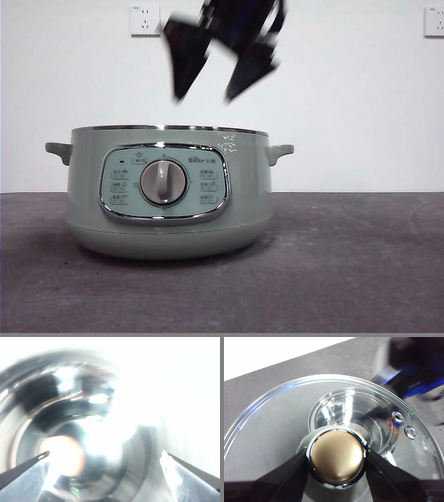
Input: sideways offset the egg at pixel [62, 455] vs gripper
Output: 7.5cm left
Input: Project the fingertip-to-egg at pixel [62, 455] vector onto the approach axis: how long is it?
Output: 12.3cm
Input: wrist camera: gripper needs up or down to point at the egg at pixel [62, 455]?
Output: down
